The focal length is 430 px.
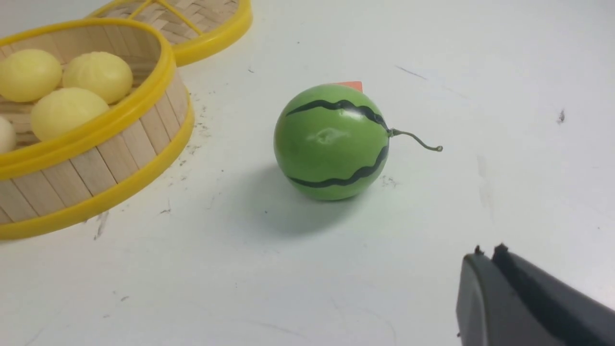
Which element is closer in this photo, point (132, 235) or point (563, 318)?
point (563, 318)

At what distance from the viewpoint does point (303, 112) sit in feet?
0.855

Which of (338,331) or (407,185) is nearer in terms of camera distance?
(338,331)

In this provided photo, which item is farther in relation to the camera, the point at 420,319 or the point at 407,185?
the point at 407,185

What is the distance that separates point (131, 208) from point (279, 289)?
0.138m

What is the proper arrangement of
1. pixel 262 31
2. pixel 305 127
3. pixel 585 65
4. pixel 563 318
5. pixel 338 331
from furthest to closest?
pixel 262 31 → pixel 585 65 → pixel 305 127 → pixel 338 331 → pixel 563 318

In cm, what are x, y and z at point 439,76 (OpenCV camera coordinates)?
(11.4, -9.7, 40.5)

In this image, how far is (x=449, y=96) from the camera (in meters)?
0.379

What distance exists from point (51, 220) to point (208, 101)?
0.565 feet

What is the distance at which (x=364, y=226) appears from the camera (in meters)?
0.283

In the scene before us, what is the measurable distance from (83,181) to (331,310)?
0.192m

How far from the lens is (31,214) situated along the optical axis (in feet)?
0.987

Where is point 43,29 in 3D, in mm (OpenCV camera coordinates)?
(-264, -147, 423)

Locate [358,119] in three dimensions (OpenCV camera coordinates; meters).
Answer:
(0.024, -0.036, 0.256)

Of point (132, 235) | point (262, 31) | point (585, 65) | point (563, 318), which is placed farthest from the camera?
point (262, 31)

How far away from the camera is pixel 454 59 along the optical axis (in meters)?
0.424

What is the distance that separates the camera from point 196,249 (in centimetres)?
28.5

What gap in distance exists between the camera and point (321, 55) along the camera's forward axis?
461 millimetres

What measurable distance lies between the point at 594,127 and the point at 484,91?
0.294ft

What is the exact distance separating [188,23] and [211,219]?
0.941 feet

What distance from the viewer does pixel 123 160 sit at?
0.314 meters

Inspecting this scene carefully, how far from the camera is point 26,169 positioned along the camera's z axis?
278 millimetres

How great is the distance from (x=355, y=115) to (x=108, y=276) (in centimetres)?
18.5
